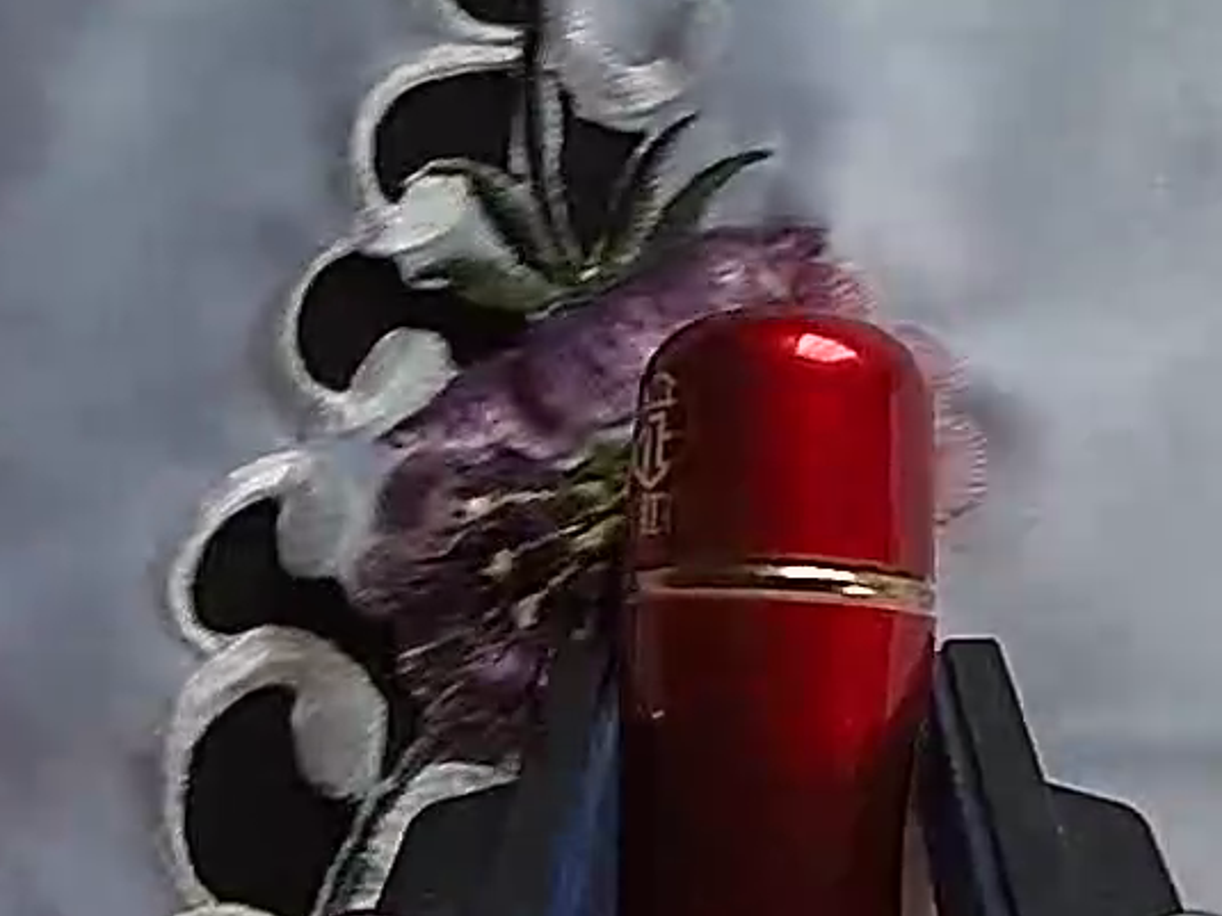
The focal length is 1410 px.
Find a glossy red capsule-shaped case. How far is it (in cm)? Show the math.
Location: (780, 496)
Edges: (616, 734), (911, 748)
Size in pixels = √((911 - 616)² + (748 - 734)²) = 295 px
True size ≈ 2.3 cm
Distance from the camera = focal length · true size / size in pixels = 1410 · 2.3 / 295 = 11.0 cm
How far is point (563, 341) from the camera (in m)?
0.14
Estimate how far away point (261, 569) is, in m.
0.13
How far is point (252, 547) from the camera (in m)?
0.13
